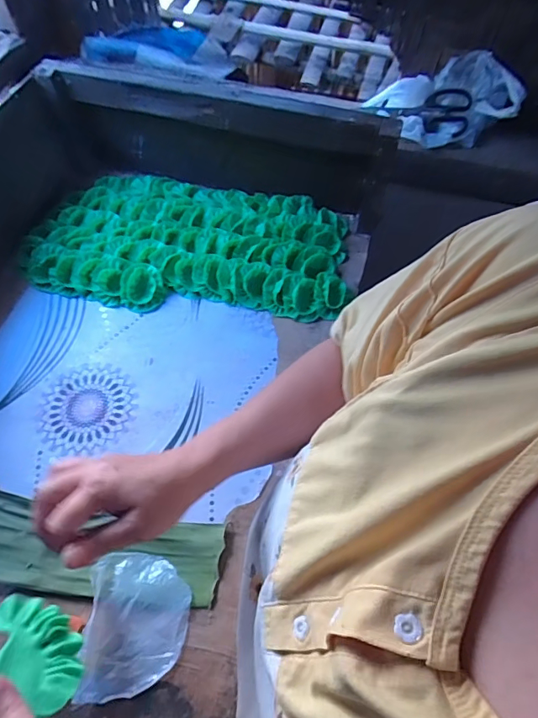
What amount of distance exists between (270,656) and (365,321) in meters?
0.246

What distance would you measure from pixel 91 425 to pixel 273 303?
1.000ft

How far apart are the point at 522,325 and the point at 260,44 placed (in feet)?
2.672

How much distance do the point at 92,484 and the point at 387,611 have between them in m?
0.213

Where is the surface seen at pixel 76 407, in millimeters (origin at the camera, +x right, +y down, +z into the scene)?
(-256, 64, 629)

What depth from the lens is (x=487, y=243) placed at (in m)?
0.247

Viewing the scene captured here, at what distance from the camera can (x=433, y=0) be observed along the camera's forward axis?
61.9 cm

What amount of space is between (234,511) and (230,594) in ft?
0.293

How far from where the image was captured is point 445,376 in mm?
241

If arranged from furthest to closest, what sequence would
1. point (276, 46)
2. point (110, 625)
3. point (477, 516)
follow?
point (276, 46), point (110, 625), point (477, 516)

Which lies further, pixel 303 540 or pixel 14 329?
pixel 14 329

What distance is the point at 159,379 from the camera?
0.649 metres

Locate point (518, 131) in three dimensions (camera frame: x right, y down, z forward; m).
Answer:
(0.383, -0.349, 0.725)

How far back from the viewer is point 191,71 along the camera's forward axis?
32.24 inches

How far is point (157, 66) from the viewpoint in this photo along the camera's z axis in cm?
83.5

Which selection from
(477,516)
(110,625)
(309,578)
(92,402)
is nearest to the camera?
(477,516)

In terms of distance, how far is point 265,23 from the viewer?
82.4 cm

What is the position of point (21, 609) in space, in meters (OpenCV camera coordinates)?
(-0.195, 0.198, 0.372)

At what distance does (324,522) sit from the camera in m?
0.280

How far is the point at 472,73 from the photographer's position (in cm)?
69.0

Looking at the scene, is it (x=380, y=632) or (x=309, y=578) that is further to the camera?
(x=309, y=578)

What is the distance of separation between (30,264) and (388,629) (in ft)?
2.311

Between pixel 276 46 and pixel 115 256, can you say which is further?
pixel 276 46
